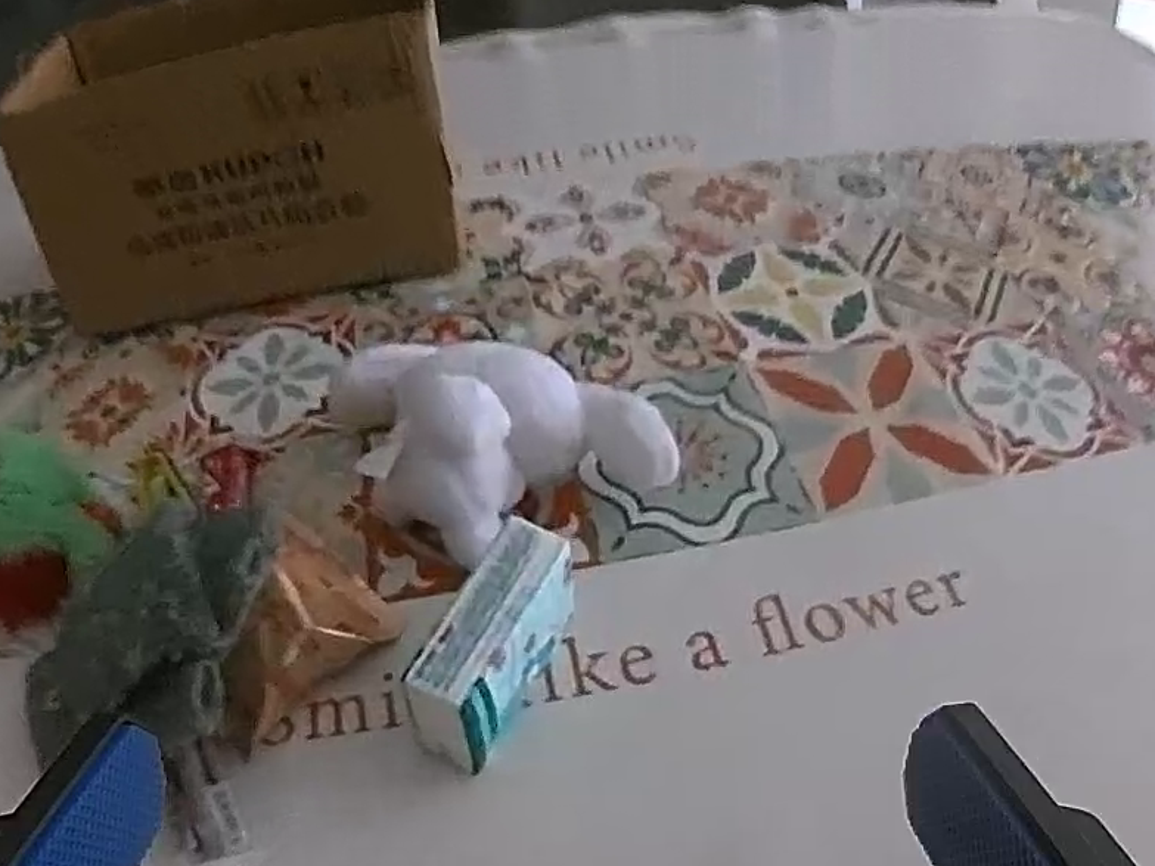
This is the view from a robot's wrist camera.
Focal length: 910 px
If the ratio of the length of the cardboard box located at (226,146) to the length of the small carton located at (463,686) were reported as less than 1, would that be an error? yes
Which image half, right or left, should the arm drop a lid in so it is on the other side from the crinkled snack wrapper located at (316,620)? right
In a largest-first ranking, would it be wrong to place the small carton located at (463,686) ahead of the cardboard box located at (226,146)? yes
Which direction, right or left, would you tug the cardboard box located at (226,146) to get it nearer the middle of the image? right
